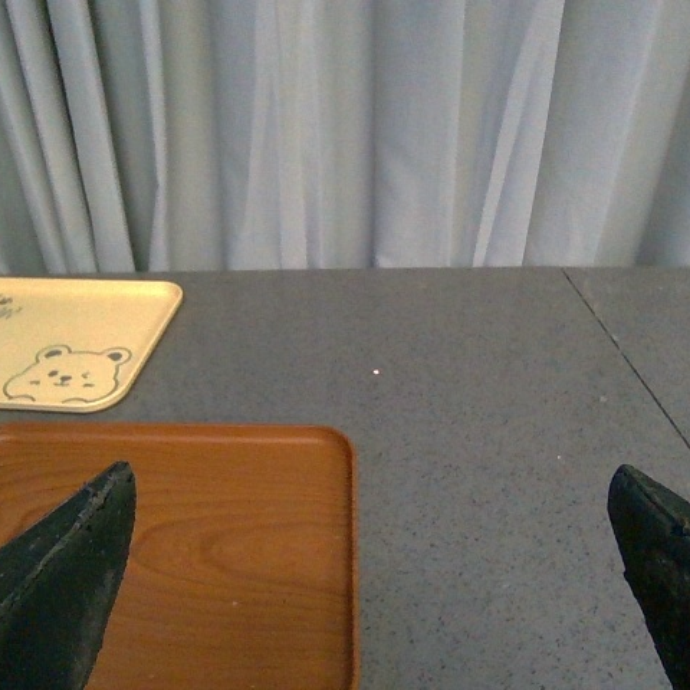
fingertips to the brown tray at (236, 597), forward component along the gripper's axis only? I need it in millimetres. The axial distance from the jaws to the brown tray at (236, 597) is 145mm.
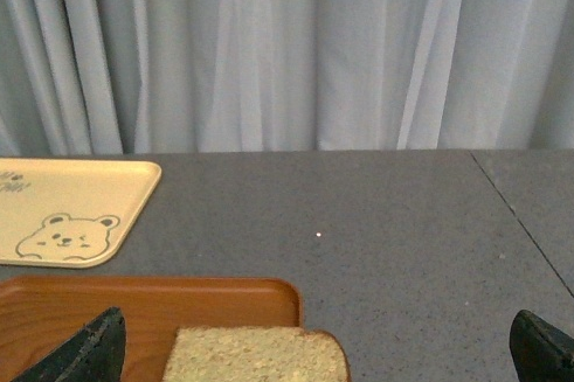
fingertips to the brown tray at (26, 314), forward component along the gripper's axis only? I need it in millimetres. The axial distance from the jaws to the brown tray at (26, 314) is 252mm.
